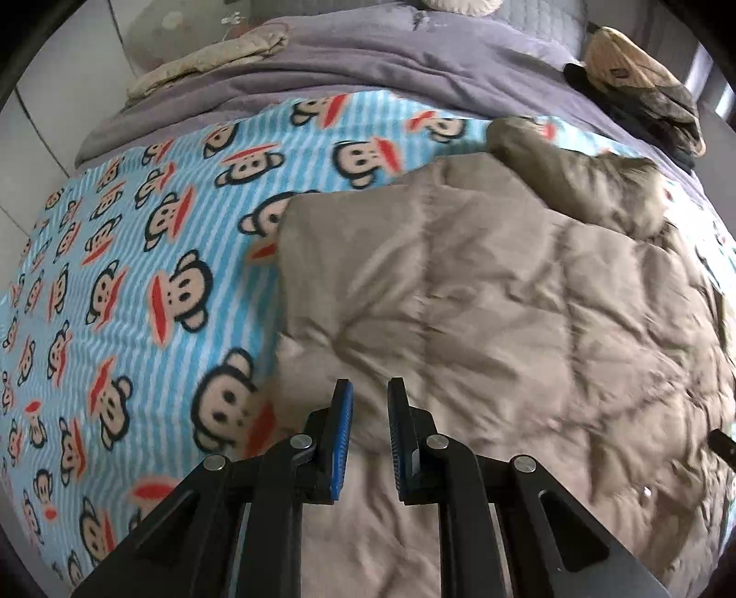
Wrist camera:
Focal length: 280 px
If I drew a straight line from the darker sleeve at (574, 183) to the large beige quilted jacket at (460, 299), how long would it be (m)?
Measured point to point, the darker sleeve at (574, 183) and the large beige quilted jacket at (460, 299) are 0.166 m apart.
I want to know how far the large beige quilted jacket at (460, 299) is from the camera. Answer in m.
The large beige quilted jacket at (460, 299) sits 0.158 m from the camera.
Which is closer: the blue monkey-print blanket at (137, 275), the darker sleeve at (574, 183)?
Of the darker sleeve at (574, 183) and the blue monkey-print blanket at (137, 275), the one nearer the lens is the darker sleeve.
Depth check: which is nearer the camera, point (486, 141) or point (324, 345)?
When point (486, 141) and point (324, 345) are compared by distance to the camera, the closer is point (324, 345).
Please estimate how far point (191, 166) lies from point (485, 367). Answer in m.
A string stretched from point (191, 166) to point (485, 367) would measure 0.389 m.
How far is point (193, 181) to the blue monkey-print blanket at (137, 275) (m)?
The 3D distance between point (193, 181) and the blue monkey-print blanket at (137, 275) comes to 0.129 m.
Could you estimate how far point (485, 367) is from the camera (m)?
The distance between the lens and point (485, 367) is 0.145 m.
